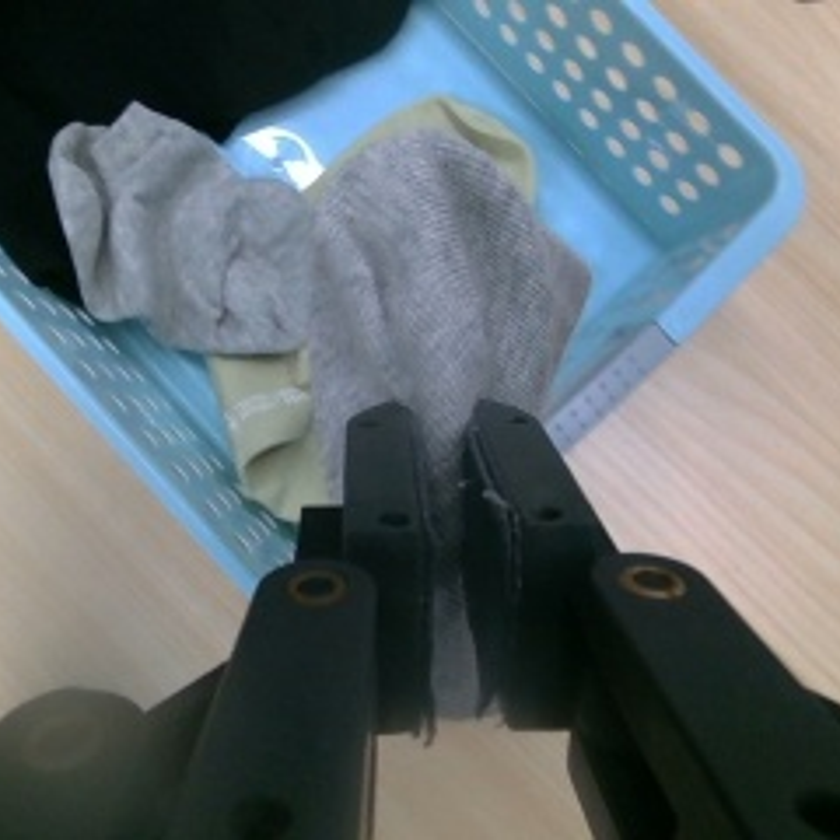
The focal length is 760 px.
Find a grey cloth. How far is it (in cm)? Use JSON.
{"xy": [187, 236], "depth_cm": 29.1}
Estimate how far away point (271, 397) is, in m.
0.283
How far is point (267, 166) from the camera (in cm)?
31.5
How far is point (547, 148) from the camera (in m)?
0.311
